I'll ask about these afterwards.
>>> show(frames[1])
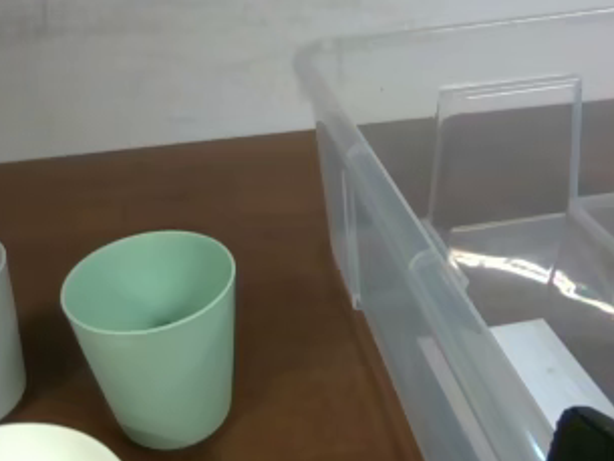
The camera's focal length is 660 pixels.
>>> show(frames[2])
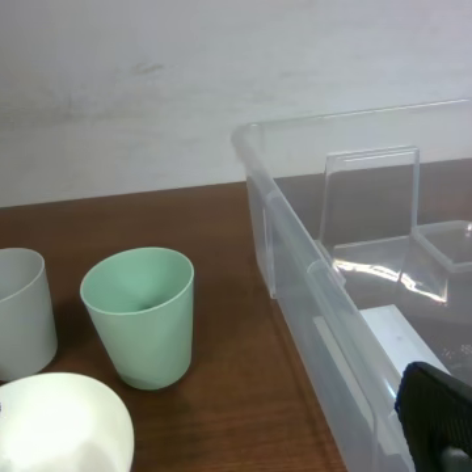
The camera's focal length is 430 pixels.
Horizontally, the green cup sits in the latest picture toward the left.
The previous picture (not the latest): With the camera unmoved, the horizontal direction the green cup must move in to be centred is right.
